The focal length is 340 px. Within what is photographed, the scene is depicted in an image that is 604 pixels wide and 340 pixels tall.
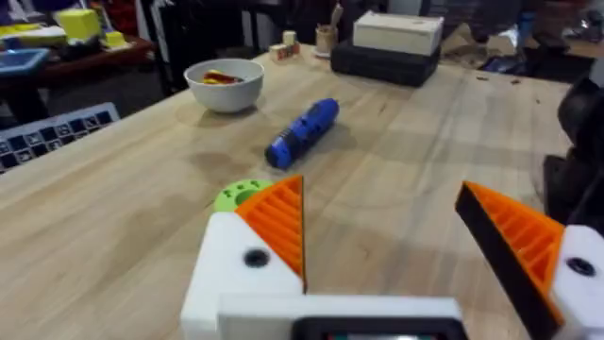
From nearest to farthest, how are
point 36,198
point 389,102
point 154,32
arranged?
point 36,198 → point 389,102 → point 154,32

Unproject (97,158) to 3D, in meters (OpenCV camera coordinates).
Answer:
(-0.321, -0.024, 0.548)

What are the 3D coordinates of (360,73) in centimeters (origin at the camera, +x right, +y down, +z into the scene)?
(14.7, -24.2, 83.1)

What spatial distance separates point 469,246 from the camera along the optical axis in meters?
0.39

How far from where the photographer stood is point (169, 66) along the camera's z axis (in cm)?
283.0

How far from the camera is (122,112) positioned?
2722 millimetres

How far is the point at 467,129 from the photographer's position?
0.62m

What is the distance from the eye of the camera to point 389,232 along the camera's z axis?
40.8 centimetres

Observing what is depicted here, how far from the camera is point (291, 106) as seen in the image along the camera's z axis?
27.63 inches

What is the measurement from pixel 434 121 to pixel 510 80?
33.0cm

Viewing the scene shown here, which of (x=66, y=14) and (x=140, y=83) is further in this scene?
(x=140, y=83)

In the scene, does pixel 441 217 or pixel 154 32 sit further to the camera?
pixel 154 32

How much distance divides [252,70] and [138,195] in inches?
14.37

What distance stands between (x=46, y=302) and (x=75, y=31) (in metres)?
1.43

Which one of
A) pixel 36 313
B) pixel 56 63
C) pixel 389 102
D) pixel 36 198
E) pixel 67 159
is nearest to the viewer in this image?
pixel 36 313

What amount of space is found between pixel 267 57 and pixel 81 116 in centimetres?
90.2

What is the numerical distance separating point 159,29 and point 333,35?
219.0 centimetres

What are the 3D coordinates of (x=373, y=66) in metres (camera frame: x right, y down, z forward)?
(0.173, -0.250, 0.804)

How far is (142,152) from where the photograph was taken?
1.839 feet

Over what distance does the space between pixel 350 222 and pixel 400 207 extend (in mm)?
73

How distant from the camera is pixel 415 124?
63.5cm

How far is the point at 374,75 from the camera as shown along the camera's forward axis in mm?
814
